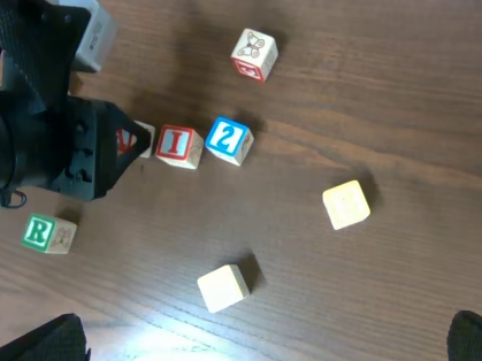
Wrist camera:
the red-and-white block at (x=181, y=141) grip opening = 38 mm.
the cube at (x=222, y=285)_width = 34 mm.
camera range to the red-and-white block at (x=181, y=141) = 326 mm.
the cube at (x=222, y=285) camera distance = 301 mm.
